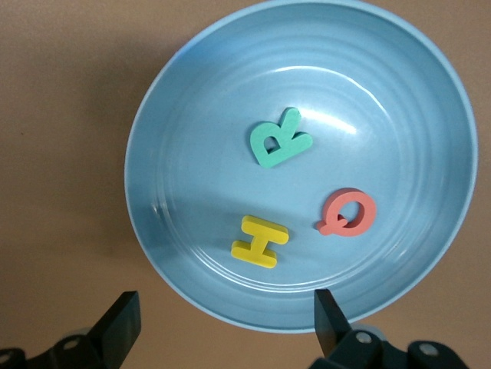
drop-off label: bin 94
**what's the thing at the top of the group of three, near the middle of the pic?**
It's a green letter R.

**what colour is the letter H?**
The letter H is yellow.

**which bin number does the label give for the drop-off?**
The label says bin 94.

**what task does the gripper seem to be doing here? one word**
Sorting

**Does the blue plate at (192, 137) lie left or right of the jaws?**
Left.

